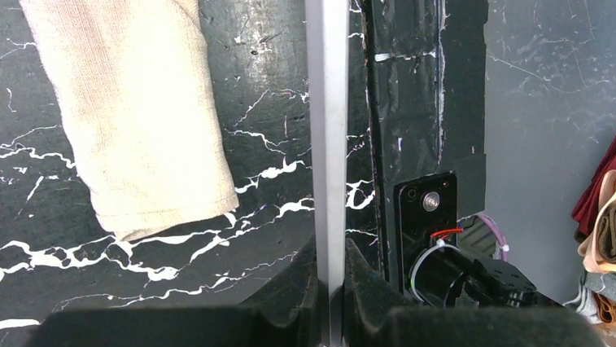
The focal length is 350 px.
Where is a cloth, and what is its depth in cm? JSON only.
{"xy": [120, 46], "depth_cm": 19.2}
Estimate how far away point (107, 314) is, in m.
0.033
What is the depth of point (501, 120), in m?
0.361
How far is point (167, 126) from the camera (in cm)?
21.5
